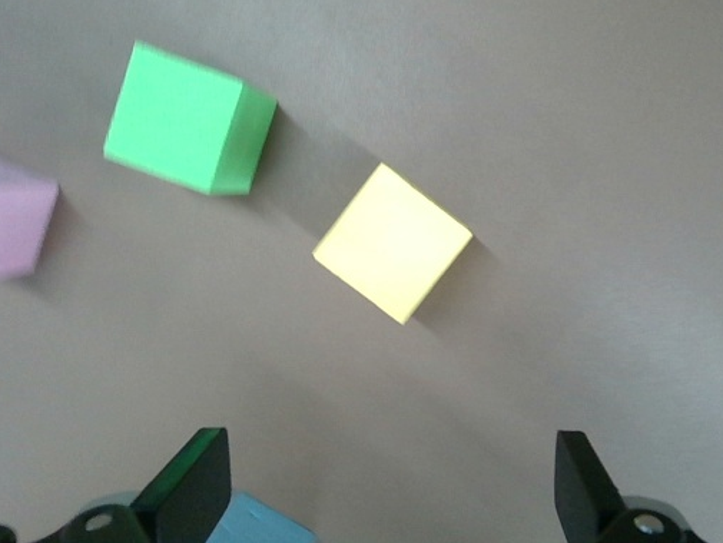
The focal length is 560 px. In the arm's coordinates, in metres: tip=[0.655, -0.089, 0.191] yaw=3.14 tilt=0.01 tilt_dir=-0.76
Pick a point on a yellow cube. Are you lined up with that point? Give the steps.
Yellow cube: at (391, 242)
Where the gripper would land: (412, 323)
Error right in the image ≈ -0.008 m
Error up in the image ≈ 0.057 m
Image right, in the arm's axes = (cos(yaw), sin(yaw)) = (cos(3.14), sin(3.14)) = (-1.000, 0.002)
Image up, in the arm's axes = (-sin(yaw), cos(yaw)) = (-0.002, -1.000)
Move = error right × image right + error up × image up = -0.008 × (-1.000, 0.002) + 0.057 × (-0.002, -1.000) = (0.008, -0.057) m
Goal = tip + move = (0.655, -0.089) + (0.008, -0.057) = (0.663, -0.146) m
Distance to move = √(0.008² + (-0.057)²) = 0.058 m
Lined up (within 0.02 m)? 0.058 ≥ 0.02, so no
